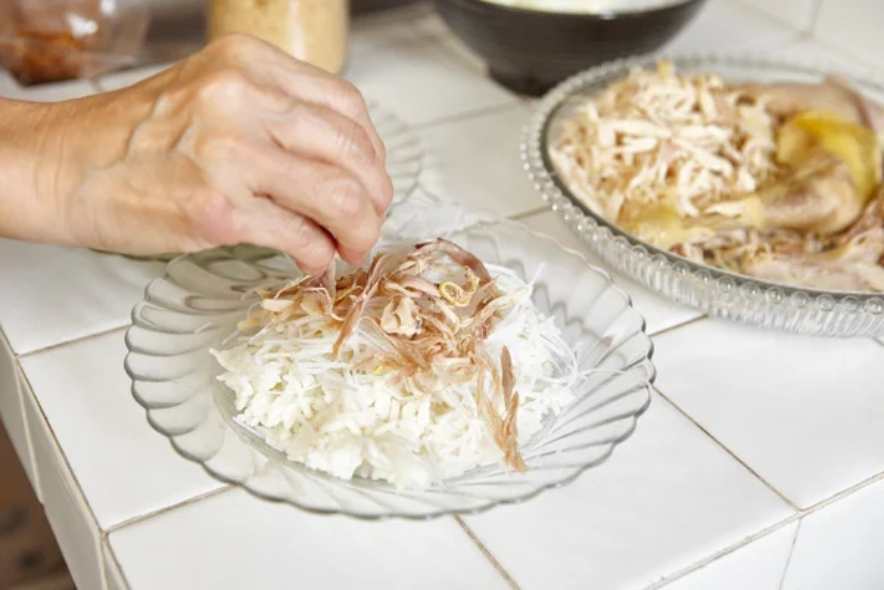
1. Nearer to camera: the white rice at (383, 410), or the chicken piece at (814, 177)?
That would be the white rice.
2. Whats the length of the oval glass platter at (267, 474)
23.6 cm end to end.
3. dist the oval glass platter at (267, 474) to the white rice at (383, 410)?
The distance is about 6.0 cm.
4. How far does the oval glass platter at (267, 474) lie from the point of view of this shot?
Around 65.0 cm.
